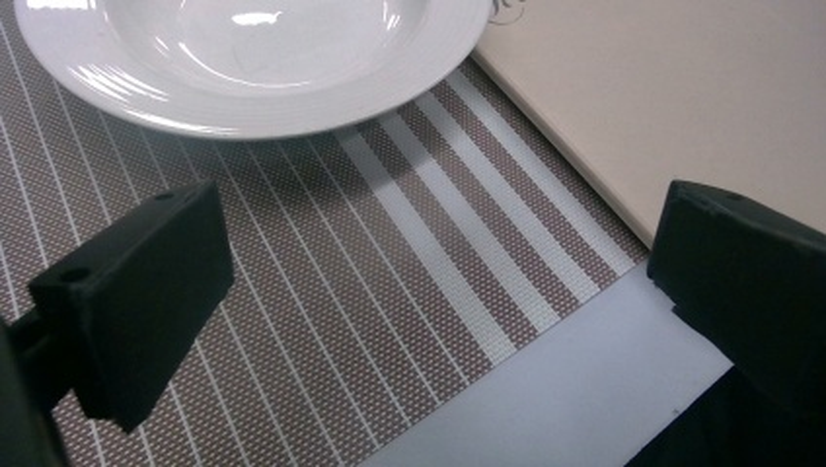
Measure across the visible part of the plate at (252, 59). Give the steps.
Actual size ~ 15.5 cm
Opposite edges: (47, 70), (450, 70)
Size in the image = 450 - 47 = 403 px
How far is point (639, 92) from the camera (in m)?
0.23
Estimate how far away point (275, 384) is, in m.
0.15
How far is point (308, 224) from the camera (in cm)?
17.9
